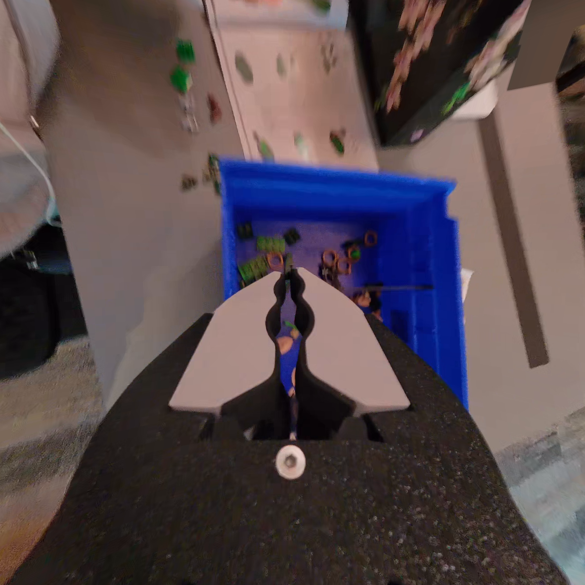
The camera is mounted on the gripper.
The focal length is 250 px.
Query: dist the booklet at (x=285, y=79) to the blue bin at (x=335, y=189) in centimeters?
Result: 19.5 centimetres.
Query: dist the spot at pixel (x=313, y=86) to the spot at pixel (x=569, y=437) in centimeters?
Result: 216.8 centimetres.
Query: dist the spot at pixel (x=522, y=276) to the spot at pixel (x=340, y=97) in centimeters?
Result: 39.3 centimetres.
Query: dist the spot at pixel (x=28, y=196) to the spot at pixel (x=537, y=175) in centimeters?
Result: 69.6 centimetres.
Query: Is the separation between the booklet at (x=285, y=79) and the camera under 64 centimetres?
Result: Yes.
